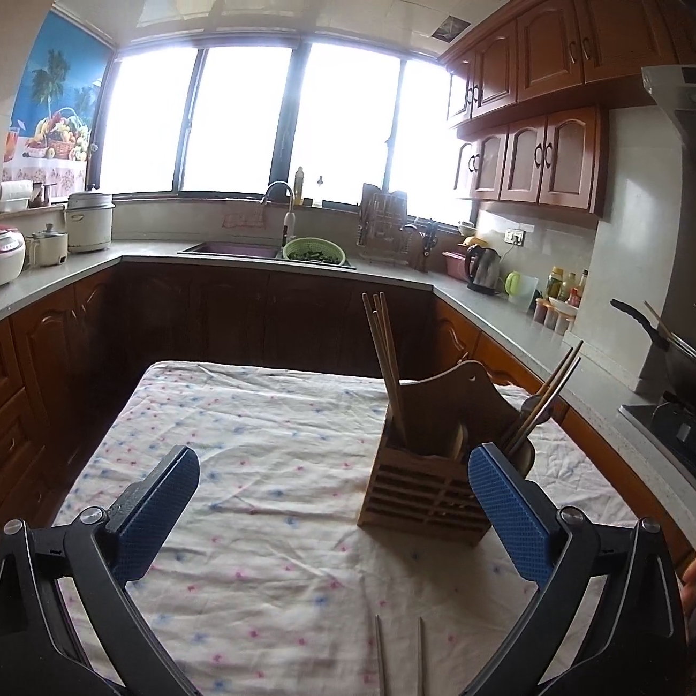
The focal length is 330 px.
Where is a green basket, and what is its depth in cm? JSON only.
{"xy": [300, 245], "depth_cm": 159.8}
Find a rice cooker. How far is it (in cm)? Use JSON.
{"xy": [89, 209], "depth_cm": 113.4}
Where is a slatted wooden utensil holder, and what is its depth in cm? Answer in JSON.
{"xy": [419, 491], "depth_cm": 28.3}
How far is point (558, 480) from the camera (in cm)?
39.3
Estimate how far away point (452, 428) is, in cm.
31.2
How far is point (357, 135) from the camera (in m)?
1.754
